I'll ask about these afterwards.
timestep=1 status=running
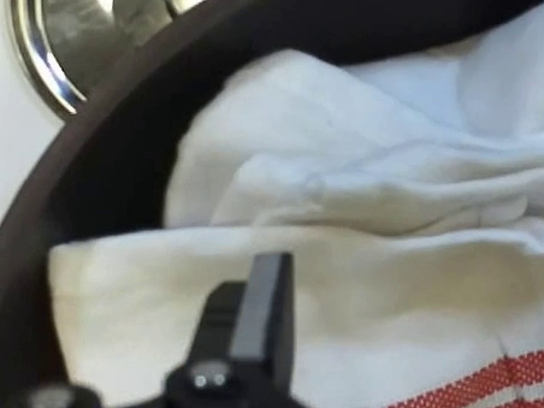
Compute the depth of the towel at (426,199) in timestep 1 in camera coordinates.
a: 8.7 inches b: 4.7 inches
a: 8.7 inches
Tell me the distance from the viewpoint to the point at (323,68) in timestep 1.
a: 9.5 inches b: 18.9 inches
a: 9.5 inches
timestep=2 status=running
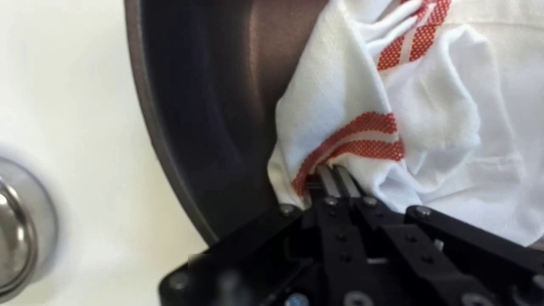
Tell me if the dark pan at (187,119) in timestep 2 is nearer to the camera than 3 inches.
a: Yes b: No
b: No
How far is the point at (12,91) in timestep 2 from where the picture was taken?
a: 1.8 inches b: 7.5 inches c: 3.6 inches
b: 7.5 inches
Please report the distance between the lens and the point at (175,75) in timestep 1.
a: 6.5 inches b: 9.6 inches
b: 9.6 inches
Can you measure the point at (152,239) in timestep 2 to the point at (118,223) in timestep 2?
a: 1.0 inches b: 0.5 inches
a: 1.0 inches
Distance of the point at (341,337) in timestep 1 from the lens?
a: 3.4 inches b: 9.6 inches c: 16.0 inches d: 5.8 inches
b: 9.6 inches
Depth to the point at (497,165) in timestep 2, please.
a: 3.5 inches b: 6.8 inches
b: 6.8 inches
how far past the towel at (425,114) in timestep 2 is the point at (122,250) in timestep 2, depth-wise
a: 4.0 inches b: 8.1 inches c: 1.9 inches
c: 1.9 inches
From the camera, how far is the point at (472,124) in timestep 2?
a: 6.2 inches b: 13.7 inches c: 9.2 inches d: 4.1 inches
a: 6.2 inches
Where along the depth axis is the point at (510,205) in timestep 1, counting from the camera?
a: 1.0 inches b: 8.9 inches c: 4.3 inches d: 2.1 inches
b: 8.9 inches
